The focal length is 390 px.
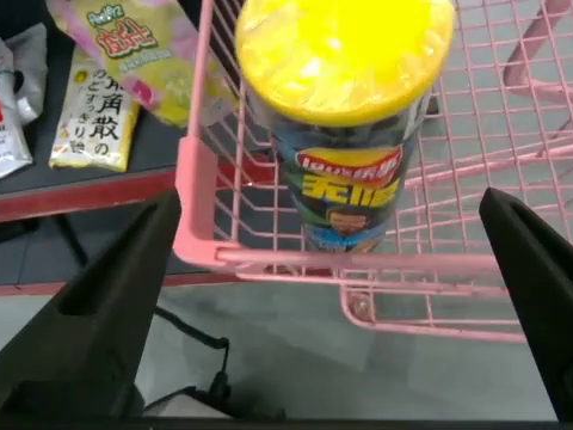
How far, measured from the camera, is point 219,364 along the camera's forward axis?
1.002 metres

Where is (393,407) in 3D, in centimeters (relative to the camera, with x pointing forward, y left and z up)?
(84.1, -23.1, -41.5)

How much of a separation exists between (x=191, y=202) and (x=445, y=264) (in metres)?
0.137

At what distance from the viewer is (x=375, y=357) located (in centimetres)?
87.6

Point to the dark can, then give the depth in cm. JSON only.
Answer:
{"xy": [347, 120], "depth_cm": 11.8}

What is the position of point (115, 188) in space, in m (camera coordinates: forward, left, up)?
(0.552, 0.234, 0.037)

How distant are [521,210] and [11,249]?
4.239ft

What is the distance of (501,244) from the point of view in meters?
0.109

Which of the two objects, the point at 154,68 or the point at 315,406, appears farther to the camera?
the point at 315,406

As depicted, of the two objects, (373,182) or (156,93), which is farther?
(156,93)

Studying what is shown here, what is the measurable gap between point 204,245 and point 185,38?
27.6 cm

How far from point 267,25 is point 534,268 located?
0.102 metres

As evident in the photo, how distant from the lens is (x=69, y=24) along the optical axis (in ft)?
1.413

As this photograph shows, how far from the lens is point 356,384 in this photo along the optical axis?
0.878m

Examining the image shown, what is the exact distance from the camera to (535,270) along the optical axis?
92mm

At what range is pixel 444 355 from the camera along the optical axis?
830 millimetres

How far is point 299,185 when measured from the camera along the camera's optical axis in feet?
0.603

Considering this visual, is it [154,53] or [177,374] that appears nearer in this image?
[154,53]
